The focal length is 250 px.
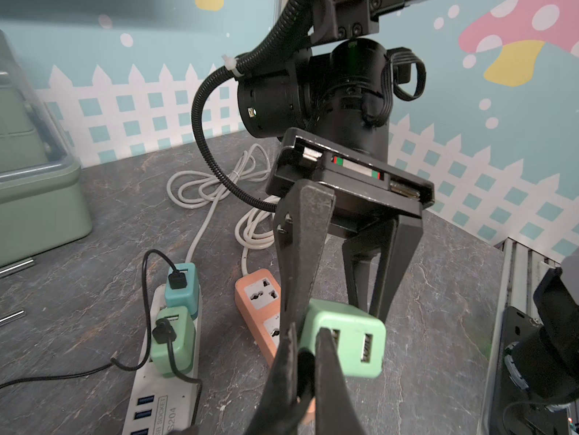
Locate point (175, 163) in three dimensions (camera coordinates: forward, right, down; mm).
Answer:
(560, -249, -113)

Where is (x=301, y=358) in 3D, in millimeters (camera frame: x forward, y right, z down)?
(95, 5, 50)

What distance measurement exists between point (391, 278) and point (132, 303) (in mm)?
313

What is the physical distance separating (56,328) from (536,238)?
79.9cm

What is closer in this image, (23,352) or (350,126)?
(350,126)

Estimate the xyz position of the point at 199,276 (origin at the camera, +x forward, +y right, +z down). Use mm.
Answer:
(353, -124, 76)

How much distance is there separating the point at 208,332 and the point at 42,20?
0.523 m

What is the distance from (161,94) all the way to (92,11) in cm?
16.6

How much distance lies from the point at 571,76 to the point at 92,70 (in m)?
0.841

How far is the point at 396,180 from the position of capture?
5.75 inches

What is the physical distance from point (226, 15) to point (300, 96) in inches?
22.67

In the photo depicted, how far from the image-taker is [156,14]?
1.646 ft

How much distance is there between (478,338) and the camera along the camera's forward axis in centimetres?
32.9

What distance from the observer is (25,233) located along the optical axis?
318 millimetres

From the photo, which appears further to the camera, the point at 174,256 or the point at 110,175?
the point at 110,175

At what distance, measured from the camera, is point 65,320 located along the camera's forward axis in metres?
0.294

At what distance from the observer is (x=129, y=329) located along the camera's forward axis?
0.293m

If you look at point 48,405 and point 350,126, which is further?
point 48,405

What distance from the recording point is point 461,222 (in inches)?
22.44

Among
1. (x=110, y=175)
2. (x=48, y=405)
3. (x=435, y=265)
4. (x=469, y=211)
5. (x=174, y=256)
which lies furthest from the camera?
(x=469, y=211)

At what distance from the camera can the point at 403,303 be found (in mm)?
360

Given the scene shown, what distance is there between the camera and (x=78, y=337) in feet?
0.928

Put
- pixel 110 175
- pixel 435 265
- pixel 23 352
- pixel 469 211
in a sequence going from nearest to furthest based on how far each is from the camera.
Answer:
pixel 23 352 → pixel 435 265 → pixel 110 175 → pixel 469 211
